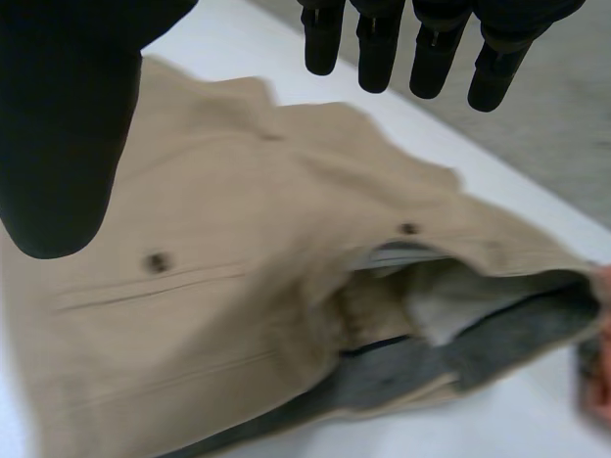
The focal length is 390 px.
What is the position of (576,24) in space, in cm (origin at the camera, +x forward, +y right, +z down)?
(56.0, 39.6, -29.9)

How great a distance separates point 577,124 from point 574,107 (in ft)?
0.095

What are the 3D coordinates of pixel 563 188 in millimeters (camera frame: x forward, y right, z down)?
(664, 447, -70)

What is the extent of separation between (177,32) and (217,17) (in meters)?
0.142

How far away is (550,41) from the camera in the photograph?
0.585 m

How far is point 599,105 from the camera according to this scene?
587mm

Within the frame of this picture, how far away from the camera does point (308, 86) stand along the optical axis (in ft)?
2.053

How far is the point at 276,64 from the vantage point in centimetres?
64.7

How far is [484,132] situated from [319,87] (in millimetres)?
312

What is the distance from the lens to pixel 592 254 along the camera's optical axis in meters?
0.553

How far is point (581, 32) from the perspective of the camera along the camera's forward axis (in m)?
0.561

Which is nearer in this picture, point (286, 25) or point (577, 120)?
point (577, 120)

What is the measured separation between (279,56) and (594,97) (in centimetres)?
50.8

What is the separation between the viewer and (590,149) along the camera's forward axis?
61.7 cm

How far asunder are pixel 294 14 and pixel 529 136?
519 mm

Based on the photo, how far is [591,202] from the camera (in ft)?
2.132

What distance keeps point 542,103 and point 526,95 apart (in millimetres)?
29

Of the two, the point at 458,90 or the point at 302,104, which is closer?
the point at 302,104

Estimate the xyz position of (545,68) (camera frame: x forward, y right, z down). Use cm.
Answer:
(60.3, 37.9, -25.4)

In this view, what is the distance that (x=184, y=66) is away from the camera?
531 millimetres
